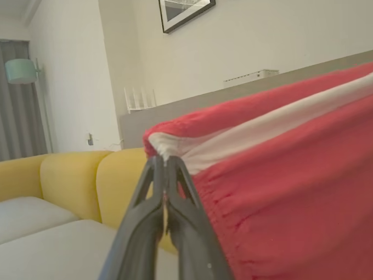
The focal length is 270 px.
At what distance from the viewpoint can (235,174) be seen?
0.138m

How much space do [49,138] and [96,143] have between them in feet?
4.355

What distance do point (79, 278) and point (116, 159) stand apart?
648 millimetres

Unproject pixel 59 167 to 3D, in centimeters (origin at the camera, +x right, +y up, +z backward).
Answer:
(-90.9, -19.9, -185.0)

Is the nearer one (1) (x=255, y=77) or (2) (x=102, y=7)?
(1) (x=255, y=77)

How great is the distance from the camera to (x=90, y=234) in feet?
3.654

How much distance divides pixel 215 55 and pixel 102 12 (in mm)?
879

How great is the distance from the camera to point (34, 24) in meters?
2.896

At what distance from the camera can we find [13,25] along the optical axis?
3.029m

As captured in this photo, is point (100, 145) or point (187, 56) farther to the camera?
point (100, 145)

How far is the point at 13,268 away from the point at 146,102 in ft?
4.142

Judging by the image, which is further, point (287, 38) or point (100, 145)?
point (100, 145)

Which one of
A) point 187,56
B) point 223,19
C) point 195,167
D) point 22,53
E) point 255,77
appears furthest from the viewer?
point 22,53

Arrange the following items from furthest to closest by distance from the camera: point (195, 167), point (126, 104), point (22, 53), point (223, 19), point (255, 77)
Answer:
point (22, 53)
point (126, 104)
point (223, 19)
point (255, 77)
point (195, 167)

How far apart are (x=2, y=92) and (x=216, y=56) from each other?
2.766 metres

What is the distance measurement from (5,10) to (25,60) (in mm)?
812

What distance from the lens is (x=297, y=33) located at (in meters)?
1.141

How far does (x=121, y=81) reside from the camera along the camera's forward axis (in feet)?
5.956

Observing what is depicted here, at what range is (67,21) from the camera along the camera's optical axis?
7.163 feet

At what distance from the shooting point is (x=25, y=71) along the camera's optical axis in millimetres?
2636

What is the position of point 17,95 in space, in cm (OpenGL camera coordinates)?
(-203.6, 53.7, -306.9)

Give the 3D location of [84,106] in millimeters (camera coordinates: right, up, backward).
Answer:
(-849, 277, -2170)

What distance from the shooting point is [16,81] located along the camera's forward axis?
2666 mm
